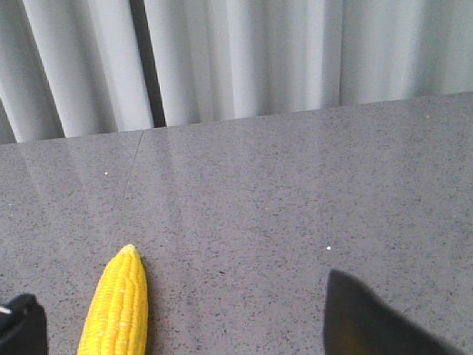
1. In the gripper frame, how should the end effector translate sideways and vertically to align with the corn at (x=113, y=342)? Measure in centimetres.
left: 5.1 centimetres, down: 13.3 centimetres
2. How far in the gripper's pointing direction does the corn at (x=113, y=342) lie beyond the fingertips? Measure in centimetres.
around 16.2 centimetres
